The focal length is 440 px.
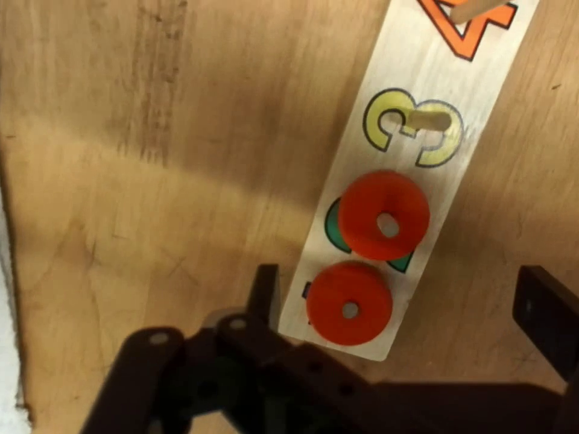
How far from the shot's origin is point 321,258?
19.8cm

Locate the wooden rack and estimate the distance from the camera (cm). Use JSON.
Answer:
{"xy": [440, 188], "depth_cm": 19.1}

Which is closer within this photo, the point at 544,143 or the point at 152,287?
the point at 544,143

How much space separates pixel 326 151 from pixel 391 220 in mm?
42

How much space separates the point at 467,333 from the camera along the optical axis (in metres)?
0.210

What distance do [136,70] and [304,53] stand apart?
0.227 ft

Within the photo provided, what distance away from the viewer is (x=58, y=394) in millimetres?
226

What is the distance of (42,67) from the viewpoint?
18.8 centimetres

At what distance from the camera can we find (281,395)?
91 mm

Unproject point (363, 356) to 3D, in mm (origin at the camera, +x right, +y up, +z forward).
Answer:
(36, -68, 214)

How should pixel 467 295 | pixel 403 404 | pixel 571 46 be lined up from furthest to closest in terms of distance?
pixel 467 295 → pixel 571 46 → pixel 403 404

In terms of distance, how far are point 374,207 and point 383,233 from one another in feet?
0.037

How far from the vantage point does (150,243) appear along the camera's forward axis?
0.204 m

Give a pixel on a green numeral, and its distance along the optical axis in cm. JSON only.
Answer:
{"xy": [333, 226], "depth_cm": 19.4}

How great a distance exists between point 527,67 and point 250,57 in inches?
4.53

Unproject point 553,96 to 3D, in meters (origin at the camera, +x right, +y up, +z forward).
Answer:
(0.112, 0.051, 0.182)

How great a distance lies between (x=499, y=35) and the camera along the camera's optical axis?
17.3 cm

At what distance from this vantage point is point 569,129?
0.185 metres

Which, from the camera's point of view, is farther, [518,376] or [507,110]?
[518,376]
